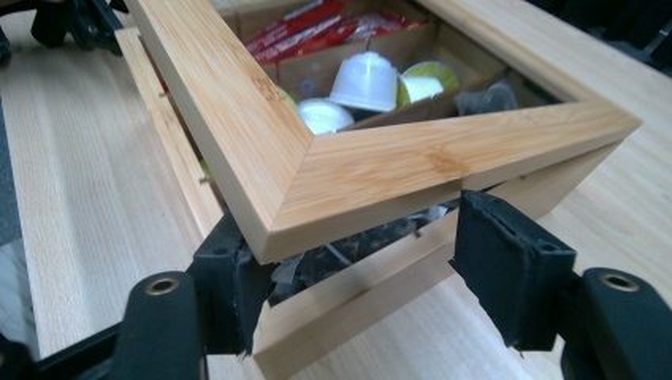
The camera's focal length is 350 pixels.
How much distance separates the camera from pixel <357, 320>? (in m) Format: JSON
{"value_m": 0.162}
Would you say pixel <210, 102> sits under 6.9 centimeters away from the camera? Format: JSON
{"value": false}
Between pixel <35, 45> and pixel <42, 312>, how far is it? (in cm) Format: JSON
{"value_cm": 28.5}
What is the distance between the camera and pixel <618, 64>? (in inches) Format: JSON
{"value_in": 15.5}
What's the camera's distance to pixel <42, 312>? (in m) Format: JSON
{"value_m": 0.187}
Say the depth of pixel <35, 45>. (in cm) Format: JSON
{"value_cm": 33.2}
